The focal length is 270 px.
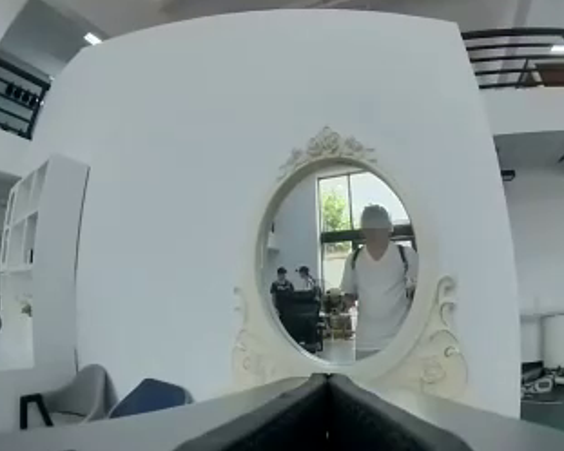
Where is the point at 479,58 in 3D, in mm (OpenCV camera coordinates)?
(1963, -1783, 2143)

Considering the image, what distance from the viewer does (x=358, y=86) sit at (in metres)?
0.800

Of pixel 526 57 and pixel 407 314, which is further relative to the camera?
pixel 526 57

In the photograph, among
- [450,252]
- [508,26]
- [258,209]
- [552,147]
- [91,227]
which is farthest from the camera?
[508,26]

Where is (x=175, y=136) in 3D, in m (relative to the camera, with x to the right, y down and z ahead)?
(-0.468, -0.384, 1.155)

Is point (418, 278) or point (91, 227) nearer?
point (418, 278)

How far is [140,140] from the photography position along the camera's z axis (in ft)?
4.244

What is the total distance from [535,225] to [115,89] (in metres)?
4.347

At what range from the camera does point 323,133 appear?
78.4cm

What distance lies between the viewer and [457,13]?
374.3cm

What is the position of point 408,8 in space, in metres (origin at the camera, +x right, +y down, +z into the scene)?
(2.145, -4.040, 3.928)

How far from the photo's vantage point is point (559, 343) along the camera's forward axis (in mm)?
1930

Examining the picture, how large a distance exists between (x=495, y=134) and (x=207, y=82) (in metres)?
2.253

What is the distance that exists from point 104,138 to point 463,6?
589.8 centimetres

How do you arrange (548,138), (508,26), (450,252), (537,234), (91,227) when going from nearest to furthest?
(450,252) < (91,227) < (548,138) < (537,234) < (508,26)

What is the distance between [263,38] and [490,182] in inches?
40.92

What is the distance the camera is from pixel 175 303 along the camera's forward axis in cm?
96.8

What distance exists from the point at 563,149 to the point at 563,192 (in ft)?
2.461

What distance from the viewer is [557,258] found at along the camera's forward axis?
2.276 metres

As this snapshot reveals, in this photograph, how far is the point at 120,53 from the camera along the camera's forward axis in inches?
69.65

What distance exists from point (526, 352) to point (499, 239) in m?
3.218

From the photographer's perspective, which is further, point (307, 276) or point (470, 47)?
point (470, 47)

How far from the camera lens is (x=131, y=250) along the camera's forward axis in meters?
1.153
